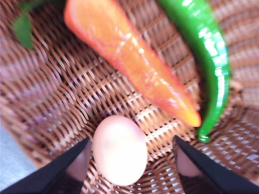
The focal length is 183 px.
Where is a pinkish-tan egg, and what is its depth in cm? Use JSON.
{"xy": [120, 150], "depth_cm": 14.1}
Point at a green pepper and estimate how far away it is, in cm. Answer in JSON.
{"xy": [206, 60], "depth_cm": 14.5}
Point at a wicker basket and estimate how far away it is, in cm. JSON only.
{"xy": [61, 92], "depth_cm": 16.0}
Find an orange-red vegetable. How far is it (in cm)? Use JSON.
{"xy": [133, 65], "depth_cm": 13.8}
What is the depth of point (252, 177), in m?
0.13
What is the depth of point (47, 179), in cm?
7.5
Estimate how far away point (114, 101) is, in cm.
17.3
